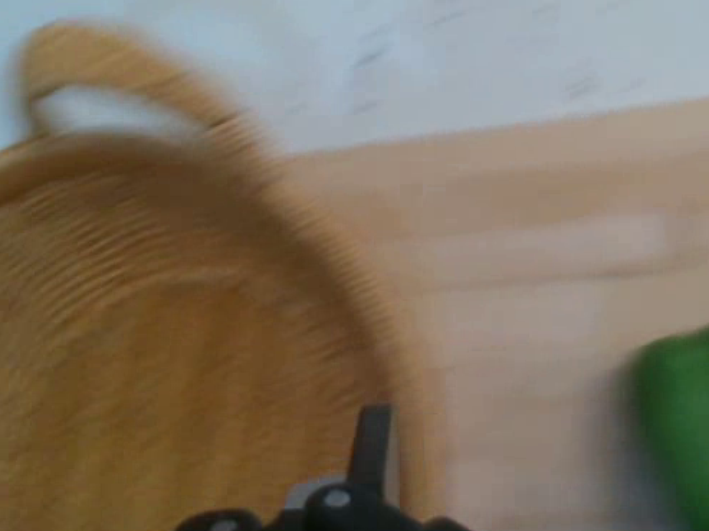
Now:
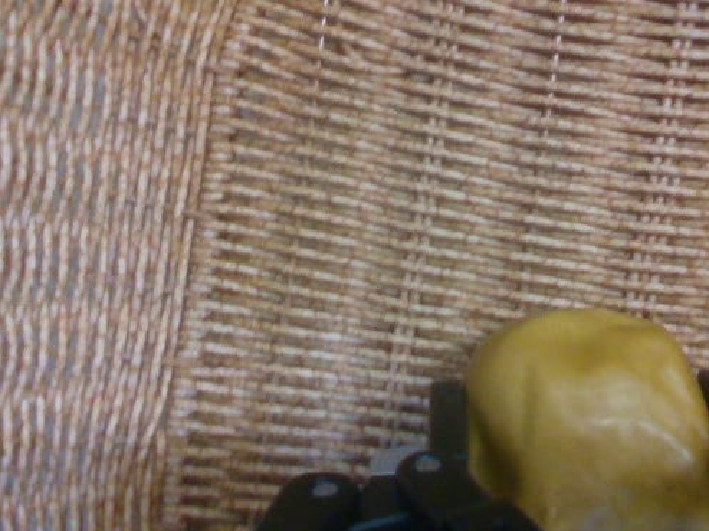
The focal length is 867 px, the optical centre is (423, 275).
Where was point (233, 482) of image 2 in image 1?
out of view
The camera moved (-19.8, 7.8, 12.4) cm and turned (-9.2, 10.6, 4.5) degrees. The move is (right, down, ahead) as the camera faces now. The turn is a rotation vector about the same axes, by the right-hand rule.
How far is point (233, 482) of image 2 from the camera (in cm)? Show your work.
Same point in image 1: out of view, so can't triangulate
Depth ~ 22.3 cm
